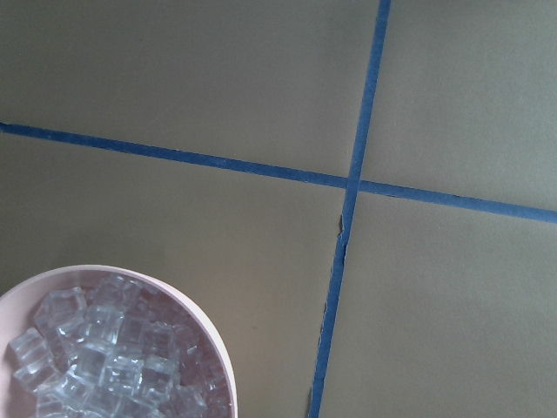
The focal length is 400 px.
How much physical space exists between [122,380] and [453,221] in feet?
0.976

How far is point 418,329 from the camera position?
347 millimetres

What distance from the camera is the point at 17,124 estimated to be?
15.33 inches

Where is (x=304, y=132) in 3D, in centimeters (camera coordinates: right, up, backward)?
(2.2, 6.8, -36.7)

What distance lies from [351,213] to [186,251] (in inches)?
6.02

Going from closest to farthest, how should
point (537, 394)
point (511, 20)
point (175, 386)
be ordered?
point (175, 386), point (537, 394), point (511, 20)

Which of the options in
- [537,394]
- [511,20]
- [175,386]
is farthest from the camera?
[511,20]

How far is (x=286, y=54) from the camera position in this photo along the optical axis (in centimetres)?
37.3

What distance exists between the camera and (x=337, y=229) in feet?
1.175

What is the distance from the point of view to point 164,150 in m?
0.376

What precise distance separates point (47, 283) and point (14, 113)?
0.201 metres

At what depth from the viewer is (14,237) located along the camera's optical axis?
0.382 meters

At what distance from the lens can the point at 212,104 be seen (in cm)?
37.5

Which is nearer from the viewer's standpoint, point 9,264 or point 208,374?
point 208,374

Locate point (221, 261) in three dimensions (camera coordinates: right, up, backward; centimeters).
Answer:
(-5.3, -4.9, -36.4)

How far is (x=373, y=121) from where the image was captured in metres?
0.362

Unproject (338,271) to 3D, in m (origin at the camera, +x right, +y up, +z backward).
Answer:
(0.052, -0.056, -0.356)

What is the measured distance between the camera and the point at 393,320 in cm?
34.9

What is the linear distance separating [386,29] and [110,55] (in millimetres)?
262

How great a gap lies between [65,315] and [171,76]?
0.747 feet

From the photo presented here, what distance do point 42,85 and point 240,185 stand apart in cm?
22.0

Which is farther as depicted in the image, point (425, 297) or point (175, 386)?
point (425, 297)

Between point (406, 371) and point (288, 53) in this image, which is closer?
point (406, 371)
